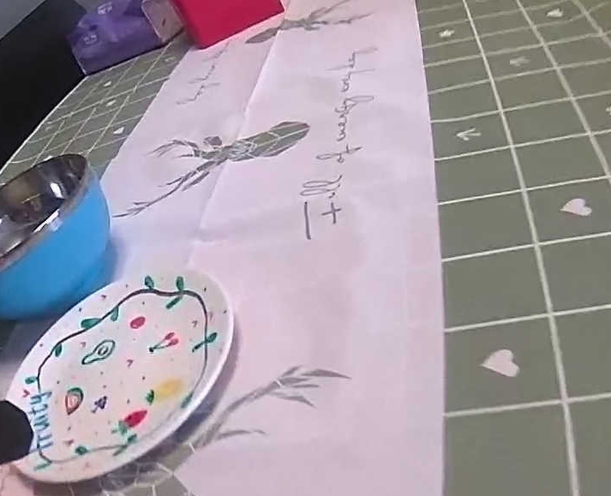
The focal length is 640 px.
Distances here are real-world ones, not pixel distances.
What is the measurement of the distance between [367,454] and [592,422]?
88mm

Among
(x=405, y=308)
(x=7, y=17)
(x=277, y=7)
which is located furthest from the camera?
(x=7, y=17)

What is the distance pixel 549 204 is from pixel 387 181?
10.0 centimetres

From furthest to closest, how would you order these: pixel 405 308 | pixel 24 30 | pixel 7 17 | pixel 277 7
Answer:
1. pixel 7 17
2. pixel 24 30
3. pixel 277 7
4. pixel 405 308

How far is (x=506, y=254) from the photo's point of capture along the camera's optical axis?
297mm

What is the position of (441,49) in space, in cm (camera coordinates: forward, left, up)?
(50.6, -11.2, 16.7)

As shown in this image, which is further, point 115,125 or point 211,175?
point 115,125

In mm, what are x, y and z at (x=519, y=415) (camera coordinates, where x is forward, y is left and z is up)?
(227, -82, -60)

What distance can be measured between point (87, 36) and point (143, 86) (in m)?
0.21

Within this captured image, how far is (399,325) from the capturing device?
0.29 metres

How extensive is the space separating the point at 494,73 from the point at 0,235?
37.2 centimetres

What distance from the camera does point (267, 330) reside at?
1.031ft

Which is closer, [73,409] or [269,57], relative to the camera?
[73,409]

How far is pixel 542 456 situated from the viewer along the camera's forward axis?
0.21 m

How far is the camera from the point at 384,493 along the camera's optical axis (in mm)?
221

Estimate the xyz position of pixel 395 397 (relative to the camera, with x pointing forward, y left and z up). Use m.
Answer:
(0.254, -0.037, -0.060)

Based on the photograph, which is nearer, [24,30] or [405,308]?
[405,308]

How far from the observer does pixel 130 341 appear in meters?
0.34

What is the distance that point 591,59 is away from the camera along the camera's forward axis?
0.42 meters

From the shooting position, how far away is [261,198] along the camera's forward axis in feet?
1.36

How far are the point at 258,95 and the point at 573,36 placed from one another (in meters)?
0.27

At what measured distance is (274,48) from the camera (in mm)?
643

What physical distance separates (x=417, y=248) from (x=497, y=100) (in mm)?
154
